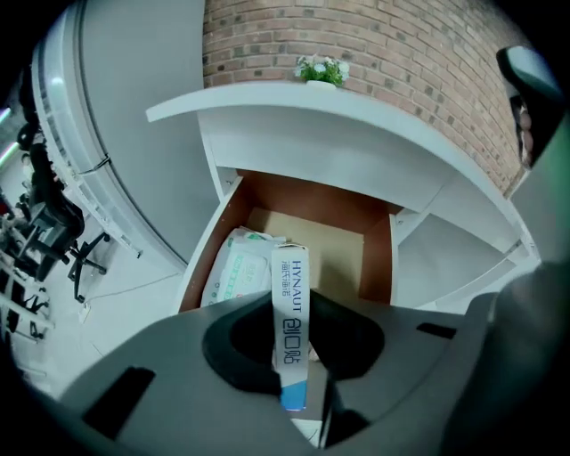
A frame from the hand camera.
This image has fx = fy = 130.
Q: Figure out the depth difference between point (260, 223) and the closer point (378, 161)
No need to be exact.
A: 8 inches
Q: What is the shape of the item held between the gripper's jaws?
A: A long, slim rectangular box
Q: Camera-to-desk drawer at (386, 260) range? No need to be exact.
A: 7 inches
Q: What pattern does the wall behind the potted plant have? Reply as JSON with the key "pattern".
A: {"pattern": "brick"}
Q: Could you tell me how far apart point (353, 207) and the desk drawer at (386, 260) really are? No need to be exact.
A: 4 inches
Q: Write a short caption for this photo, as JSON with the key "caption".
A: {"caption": "A gripper holds a slim box above an open drawer"}
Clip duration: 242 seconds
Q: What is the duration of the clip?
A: 242 seconds
